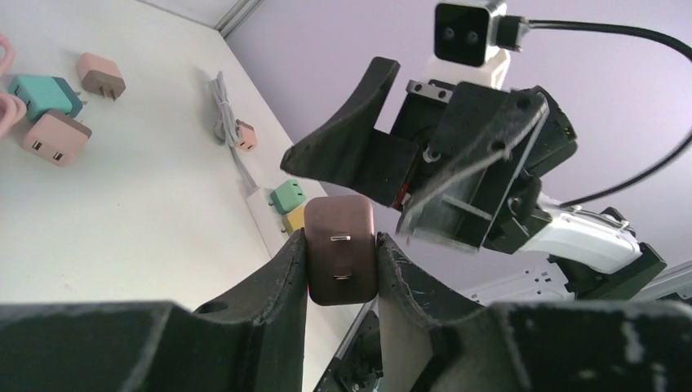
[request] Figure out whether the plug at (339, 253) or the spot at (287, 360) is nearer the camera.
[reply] the spot at (287, 360)
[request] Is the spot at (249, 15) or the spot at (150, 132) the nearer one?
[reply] the spot at (150, 132)
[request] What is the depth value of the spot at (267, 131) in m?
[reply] 0.759 m
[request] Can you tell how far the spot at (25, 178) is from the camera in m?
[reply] 0.321 m
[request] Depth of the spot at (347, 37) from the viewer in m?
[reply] 0.799 m
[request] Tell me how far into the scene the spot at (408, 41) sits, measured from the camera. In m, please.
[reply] 0.762 m
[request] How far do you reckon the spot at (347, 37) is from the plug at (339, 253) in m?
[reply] 0.775 m
